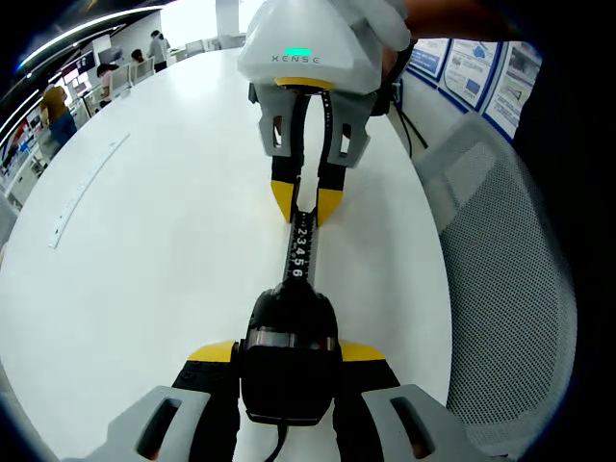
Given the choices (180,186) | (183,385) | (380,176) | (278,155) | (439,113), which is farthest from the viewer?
(439,113)

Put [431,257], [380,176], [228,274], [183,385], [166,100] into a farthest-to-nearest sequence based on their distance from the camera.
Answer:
[166,100]
[380,176]
[431,257]
[228,274]
[183,385]

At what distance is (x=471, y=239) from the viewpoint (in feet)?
0.645

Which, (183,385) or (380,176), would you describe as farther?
(380,176)

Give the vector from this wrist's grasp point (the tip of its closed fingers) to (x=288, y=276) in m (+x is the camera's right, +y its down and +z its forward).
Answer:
(-0.010, -0.031, 0.055)

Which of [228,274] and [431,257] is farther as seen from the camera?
[431,257]

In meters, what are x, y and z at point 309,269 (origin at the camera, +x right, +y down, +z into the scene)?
(0.011, 0.022, 0.175)

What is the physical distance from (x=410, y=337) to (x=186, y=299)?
0.211 meters

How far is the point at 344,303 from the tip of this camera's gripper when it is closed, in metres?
0.068

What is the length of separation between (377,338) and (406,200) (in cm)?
18.0

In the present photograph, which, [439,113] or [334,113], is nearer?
[334,113]

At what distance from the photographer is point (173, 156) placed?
0.253 metres

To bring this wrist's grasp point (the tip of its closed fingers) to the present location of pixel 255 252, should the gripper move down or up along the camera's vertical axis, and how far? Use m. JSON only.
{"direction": "up", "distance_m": 0.050}

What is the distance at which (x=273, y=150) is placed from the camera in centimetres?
15.0

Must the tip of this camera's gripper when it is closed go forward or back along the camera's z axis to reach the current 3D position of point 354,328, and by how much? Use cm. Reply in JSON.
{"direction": "forward", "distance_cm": 4.5}

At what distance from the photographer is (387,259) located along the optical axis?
195 millimetres

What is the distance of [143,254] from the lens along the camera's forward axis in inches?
6.89

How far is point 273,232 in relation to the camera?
0.200 meters

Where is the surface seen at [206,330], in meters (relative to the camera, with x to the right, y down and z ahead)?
(-0.075, 0.073, 0.149)

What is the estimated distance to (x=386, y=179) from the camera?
0.255 metres

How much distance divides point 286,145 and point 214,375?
155 millimetres

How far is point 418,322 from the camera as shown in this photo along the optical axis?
16.4cm

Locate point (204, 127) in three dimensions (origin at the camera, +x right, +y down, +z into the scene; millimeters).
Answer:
(-163, -207, 294)

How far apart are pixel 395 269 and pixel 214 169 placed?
24.5cm

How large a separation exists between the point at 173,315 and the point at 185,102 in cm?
49.9

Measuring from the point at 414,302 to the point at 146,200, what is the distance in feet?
1.097

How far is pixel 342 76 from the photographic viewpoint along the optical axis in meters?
0.061
